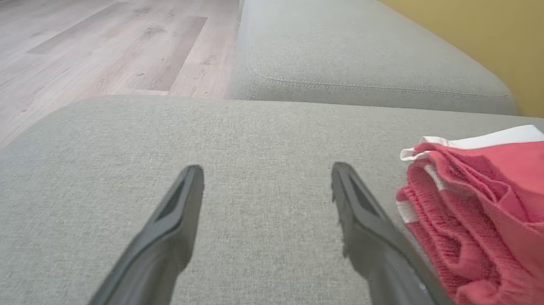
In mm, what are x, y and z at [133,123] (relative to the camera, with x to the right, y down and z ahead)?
(-152, -32, 357)

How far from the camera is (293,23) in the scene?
80.8 cm

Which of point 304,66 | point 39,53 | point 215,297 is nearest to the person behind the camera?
point 215,297

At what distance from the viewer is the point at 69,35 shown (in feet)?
5.562

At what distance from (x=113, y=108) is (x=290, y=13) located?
2.135ft

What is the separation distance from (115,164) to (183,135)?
73 mm

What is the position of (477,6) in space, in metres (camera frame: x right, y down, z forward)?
(0.522, -0.372, 0.819)

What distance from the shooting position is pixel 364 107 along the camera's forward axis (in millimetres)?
448

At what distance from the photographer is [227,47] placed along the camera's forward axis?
1.764 meters

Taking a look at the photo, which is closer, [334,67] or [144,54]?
[334,67]

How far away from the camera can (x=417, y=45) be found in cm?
74.4

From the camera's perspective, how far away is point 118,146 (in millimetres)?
314

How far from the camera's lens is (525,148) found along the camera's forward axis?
24.2cm

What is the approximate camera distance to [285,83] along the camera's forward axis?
58.7 centimetres

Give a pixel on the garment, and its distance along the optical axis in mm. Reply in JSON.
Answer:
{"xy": [507, 205], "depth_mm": 180}

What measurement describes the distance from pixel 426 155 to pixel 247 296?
14.6cm

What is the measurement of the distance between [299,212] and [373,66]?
1.525 ft

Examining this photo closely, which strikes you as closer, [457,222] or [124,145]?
[457,222]
